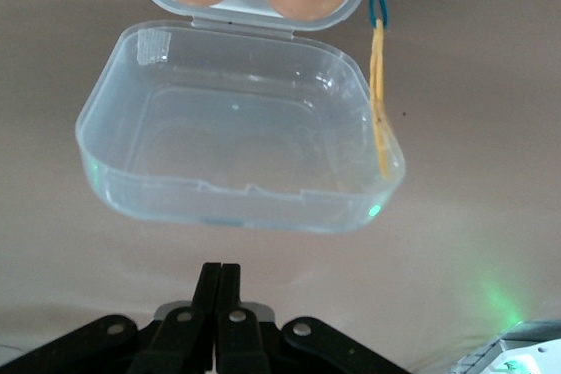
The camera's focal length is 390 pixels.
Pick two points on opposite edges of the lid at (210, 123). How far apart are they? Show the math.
Physical size ≈ 10.9 cm
Edge pixels: (79, 114), (395, 138)
Size in pixels = sqrt((395 - 79)^2 + (138 - 114)^2) = 317 px
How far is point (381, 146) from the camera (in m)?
0.137
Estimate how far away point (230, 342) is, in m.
0.100
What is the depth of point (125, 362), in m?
0.105
